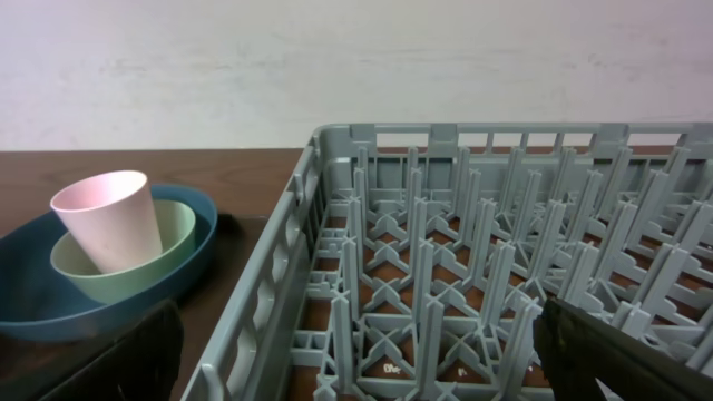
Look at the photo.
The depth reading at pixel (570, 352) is 0.081 meters.
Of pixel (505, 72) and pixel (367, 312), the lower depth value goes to pixel (367, 312).
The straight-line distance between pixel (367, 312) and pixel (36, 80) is 0.688 meters.
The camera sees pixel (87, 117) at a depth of 0.628 meters.
